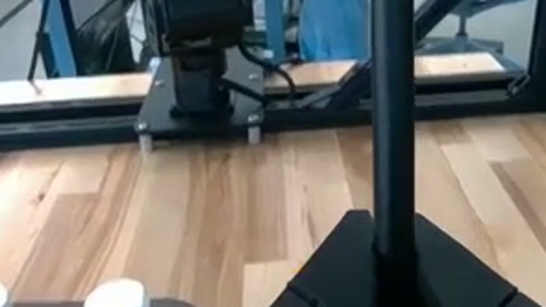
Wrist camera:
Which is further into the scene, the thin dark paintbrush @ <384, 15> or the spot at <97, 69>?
The spot at <97, 69> is farther.
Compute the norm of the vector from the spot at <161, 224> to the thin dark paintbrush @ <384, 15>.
approx 432 millimeters
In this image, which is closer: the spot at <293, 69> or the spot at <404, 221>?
That's the spot at <404, 221>.
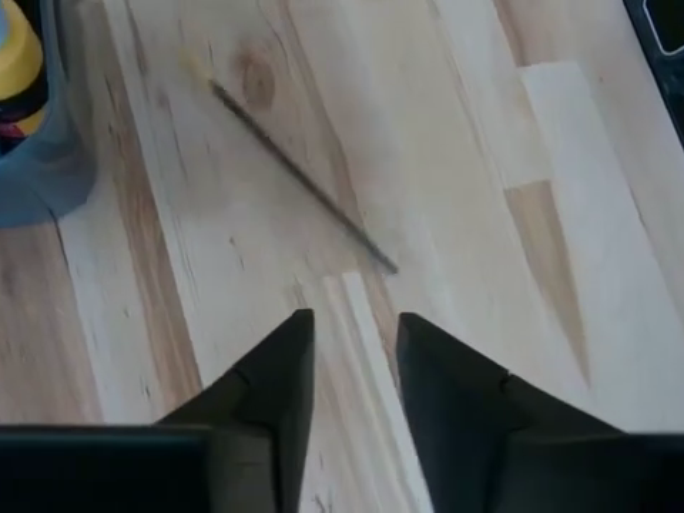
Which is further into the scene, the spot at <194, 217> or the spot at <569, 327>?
The spot at <569, 327> is farther.
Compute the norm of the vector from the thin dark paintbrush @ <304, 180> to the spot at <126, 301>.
approx 104 millimeters
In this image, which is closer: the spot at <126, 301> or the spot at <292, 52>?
That's the spot at <126, 301>.
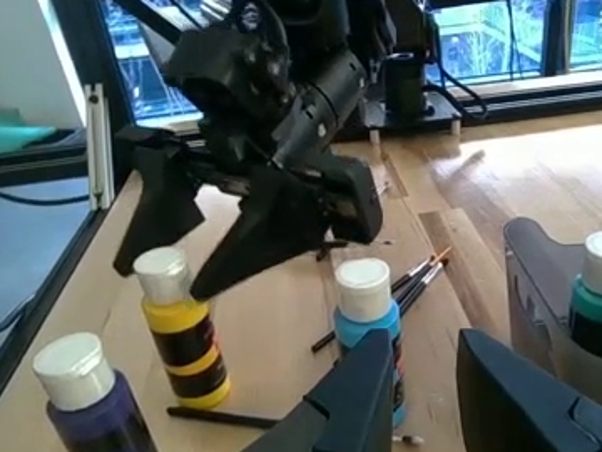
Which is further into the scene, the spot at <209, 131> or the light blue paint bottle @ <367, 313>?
The spot at <209, 131> is farther.
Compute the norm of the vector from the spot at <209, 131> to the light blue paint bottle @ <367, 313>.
approx 154 millimeters
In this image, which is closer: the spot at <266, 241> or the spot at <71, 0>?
That's the spot at <266, 241>.
